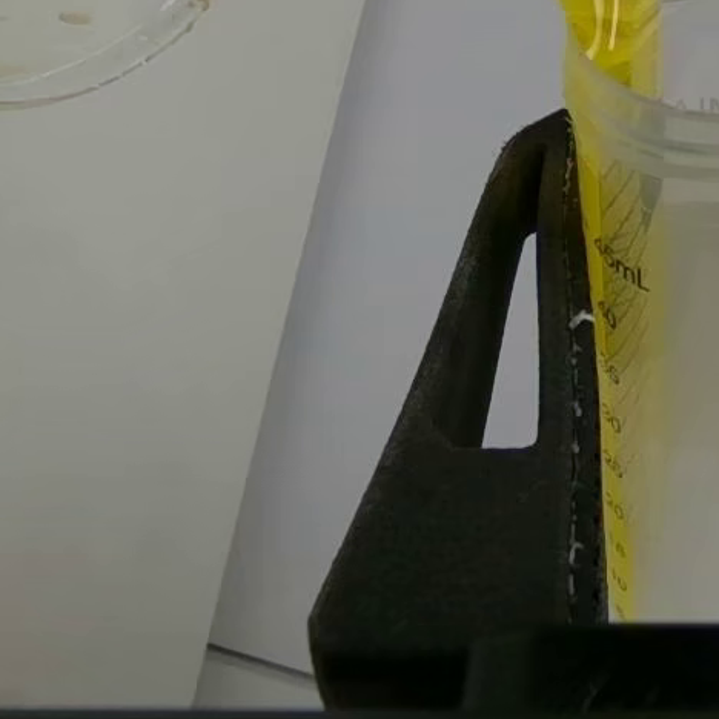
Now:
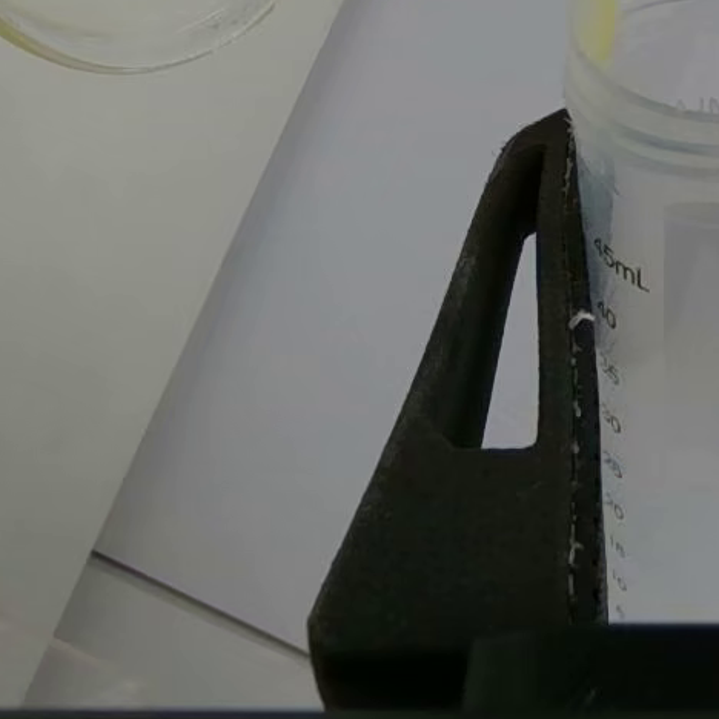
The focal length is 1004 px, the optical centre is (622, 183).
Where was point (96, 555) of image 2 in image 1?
[214, 648]
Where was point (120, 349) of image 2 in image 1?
[193, 437]
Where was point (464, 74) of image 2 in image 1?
[486, 100]
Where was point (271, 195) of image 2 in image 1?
[318, 259]
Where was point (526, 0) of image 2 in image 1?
[533, 14]
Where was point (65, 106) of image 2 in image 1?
[83, 201]
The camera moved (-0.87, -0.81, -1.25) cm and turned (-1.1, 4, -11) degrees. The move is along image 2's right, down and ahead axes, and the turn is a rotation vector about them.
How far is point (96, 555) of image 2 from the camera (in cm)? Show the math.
Same point in image 1: (214, 648)
Lens distortion: small
Corrected for the turn = (214, 648) rotated by (1.1, -4, 11) degrees = (51, 545)
Shift in x = 51 - 96 = -45 px
Pixels from centre = 51 - 622 = -571 px
Depth = (focal length × move right - pixels from centre × move ahead) / shift = (1004 × (-0.87) - (-571) × (-1.25)) / (-45) = (-873.48 - 713.75) / (-45) = -1587.23 / (-45) = 35.3 cm
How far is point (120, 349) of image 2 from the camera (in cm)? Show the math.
Same point in image 1: (193, 437)
Lens distortion: small
Corrected for the turn = (193, 437) rotated by (1.1, -4, 11) degrees = (69, 329)
Shift in x = 69 - 120 = -51 px
Pixels from centre = 69 - 622 = -553 px
Depth = (focal length × move right - pixels from centre × move ahead) / shift = (1004 × (-0.87) - (-553) × (-1.25)) / (-51) = (-873.48 - 691.25) / (-51) = -1564.73 / (-51) = 30.7 cm
